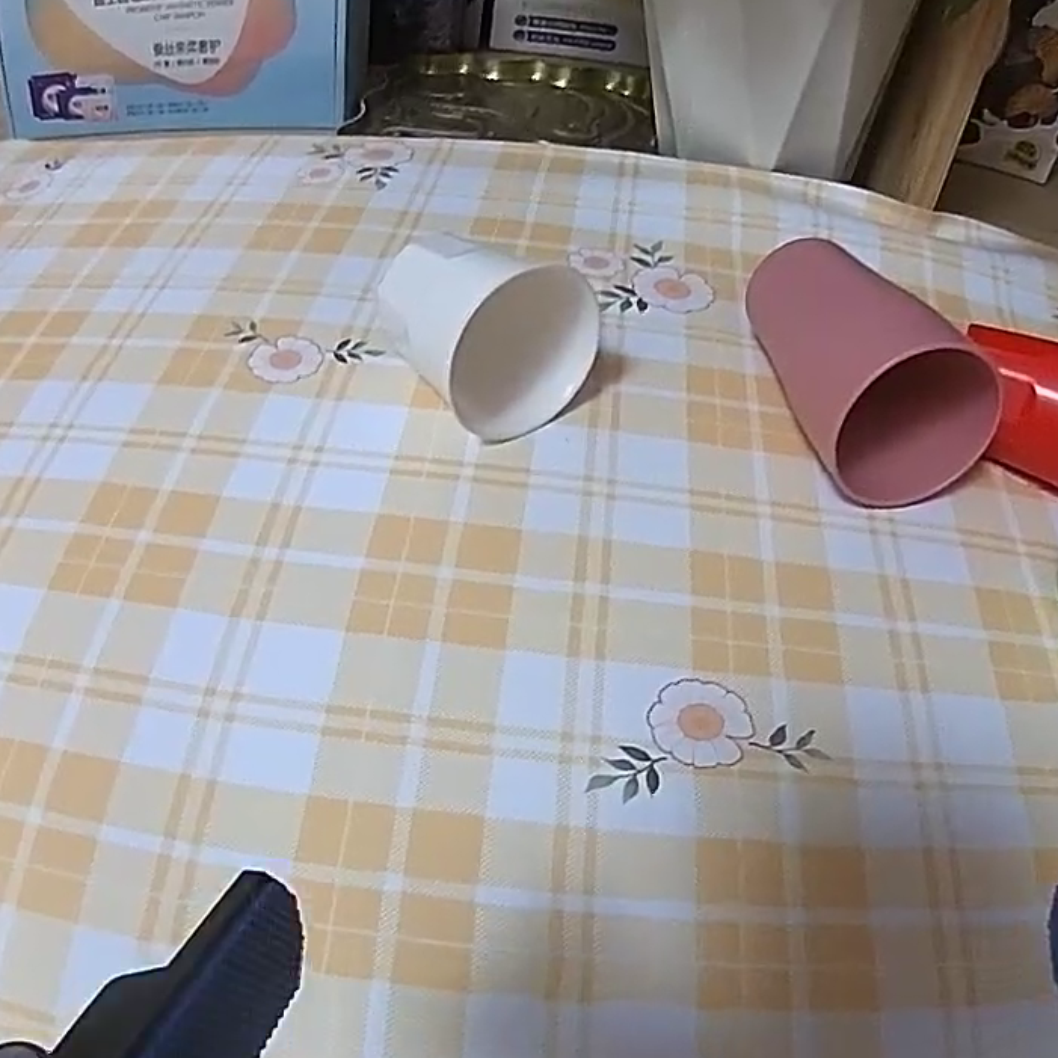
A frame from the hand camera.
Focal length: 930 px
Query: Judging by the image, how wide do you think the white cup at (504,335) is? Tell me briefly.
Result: The true width of the white cup at (504,335) is 58 millimetres.
